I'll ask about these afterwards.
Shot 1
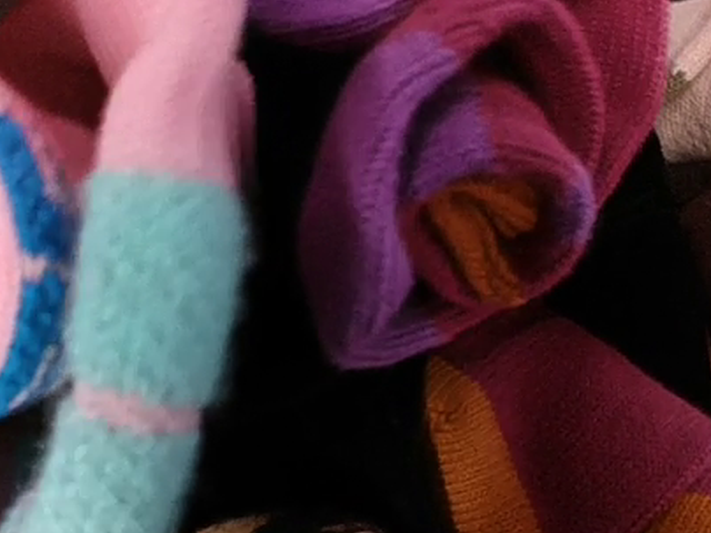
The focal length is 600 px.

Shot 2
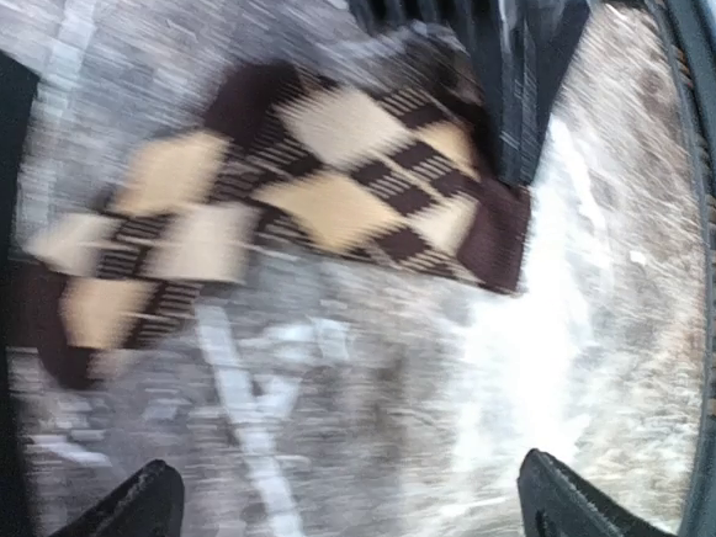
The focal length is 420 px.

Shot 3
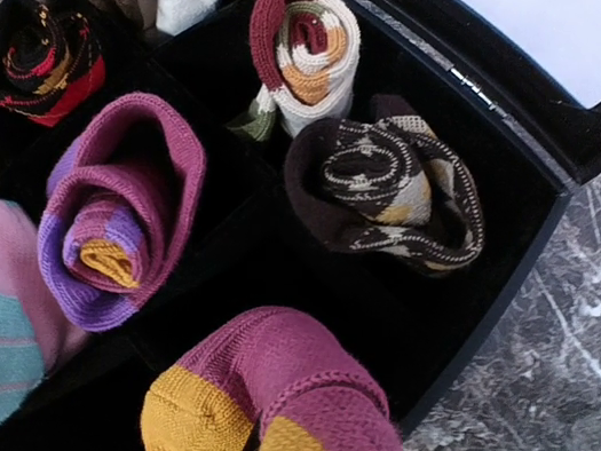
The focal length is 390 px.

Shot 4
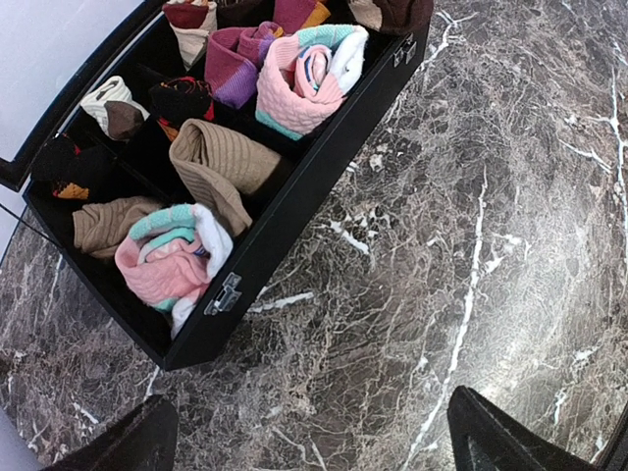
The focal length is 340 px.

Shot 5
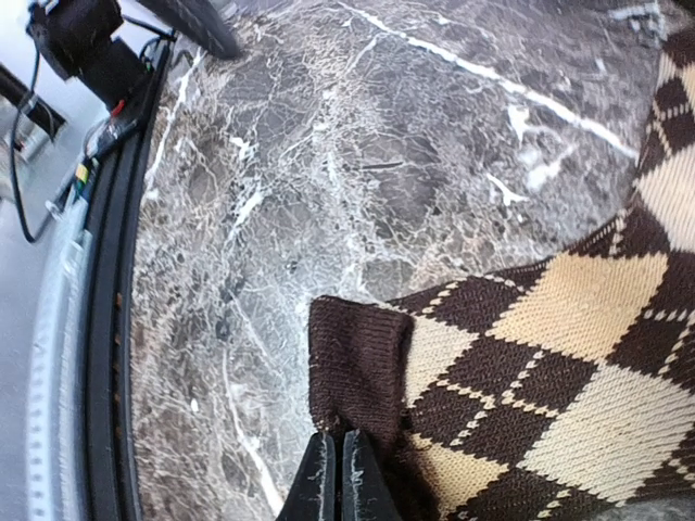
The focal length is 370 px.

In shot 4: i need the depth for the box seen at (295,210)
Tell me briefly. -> Around 23.3 centimeters.
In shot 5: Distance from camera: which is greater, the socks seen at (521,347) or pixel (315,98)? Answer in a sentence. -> My answer is pixel (315,98).
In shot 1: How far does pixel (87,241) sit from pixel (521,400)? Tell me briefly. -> Estimated: 8.7 centimeters.
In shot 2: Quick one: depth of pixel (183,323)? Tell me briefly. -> 17.3 centimeters or so.
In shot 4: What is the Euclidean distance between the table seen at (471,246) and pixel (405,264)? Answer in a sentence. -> I get 5.7 centimeters.
